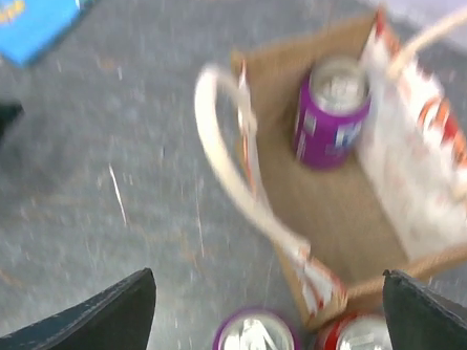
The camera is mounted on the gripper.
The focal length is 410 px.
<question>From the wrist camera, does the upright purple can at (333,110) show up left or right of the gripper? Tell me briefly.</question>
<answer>Right.</answer>
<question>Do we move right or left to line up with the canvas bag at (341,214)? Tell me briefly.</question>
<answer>Looks like right.</answer>
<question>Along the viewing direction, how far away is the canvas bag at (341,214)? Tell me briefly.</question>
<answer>It's about 44.2 centimetres away.</answer>
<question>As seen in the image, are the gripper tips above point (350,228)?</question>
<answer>No.</answer>
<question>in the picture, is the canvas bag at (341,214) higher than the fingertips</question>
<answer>Yes.</answer>
